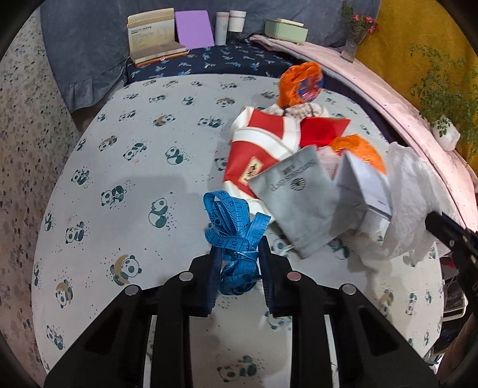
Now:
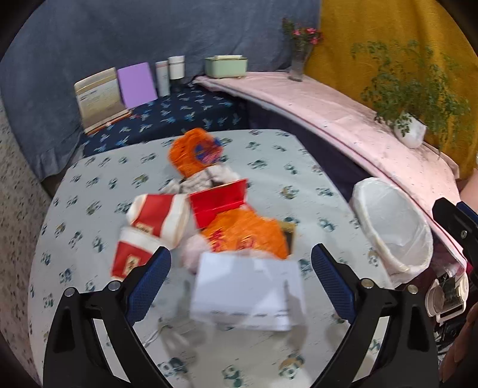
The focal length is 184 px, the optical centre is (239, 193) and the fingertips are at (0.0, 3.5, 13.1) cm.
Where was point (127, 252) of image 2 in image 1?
[251, 153]
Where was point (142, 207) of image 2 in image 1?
[251, 118]
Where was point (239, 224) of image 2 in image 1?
[362, 147]
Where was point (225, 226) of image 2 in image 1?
[348, 147]
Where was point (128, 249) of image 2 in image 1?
[252, 149]
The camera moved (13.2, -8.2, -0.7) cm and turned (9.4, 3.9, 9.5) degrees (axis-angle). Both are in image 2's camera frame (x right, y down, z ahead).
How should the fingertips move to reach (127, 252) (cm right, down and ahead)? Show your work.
In image 1: (251, 153)
Lens distortion: too large to triangulate
Depth ≈ 18.8 cm
Right of the camera ≈ -13.8 cm
Down from the camera ≈ 7.2 cm
Offset = (right, down, depth) − fingertips = (-13.8, 7.2, 18.8) − (0.0, 3.5, 13.1) = (-13.8, 3.7, 5.7) cm
Between the fingers? no
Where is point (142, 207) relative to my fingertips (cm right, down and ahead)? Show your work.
In image 1: (251, 118)
Lens distortion: too large to triangulate
Depth ≈ 24.9 cm
Right of the camera ≈ -14.6 cm
Down from the camera ≈ 2.1 cm
Offset = (right, down, depth) − fingertips = (-14.6, 2.1, 24.9) − (0.0, 3.5, 13.1) = (-14.6, -1.4, 11.8) cm
Between the fingers? no
